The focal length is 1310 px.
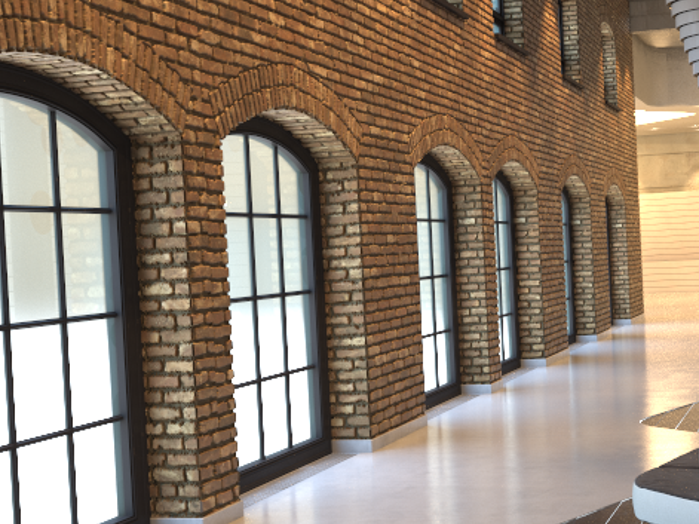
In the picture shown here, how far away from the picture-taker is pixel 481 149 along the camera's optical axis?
13.6m

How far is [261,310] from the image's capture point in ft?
30.0

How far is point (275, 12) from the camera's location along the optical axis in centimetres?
869

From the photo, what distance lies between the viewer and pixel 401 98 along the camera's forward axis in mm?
11116

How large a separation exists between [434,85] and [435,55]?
277 millimetres

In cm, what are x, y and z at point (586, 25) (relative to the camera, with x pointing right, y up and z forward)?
(371, 368, 2026)

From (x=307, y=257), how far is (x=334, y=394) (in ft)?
3.56

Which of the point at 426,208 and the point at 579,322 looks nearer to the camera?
the point at 426,208

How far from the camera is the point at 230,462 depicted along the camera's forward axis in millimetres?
7701

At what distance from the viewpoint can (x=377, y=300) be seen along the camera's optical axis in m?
10.4

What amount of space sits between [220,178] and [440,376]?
5.86 m

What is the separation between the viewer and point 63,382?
22.3 ft

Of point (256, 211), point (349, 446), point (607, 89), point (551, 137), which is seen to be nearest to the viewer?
point (256, 211)

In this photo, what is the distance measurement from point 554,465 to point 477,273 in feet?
15.9

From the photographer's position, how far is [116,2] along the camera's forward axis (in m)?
6.72

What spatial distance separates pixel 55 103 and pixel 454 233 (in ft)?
24.3

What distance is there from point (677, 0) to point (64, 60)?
47.8 ft

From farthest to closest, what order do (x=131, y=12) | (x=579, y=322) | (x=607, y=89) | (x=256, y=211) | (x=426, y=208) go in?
1. (x=607, y=89)
2. (x=579, y=322)
3. (x=426, y=208)
4. (x=256, y=211)
5. (x=131, y=12)

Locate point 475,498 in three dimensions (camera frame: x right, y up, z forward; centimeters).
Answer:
(77, -144, 793)

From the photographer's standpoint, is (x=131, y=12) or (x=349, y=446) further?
(x=349, y=446)

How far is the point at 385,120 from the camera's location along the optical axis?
1067cm

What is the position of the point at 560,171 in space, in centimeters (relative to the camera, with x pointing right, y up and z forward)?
(287, 123, 1768)

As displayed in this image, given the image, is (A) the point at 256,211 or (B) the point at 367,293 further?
(B) the point at 367,293
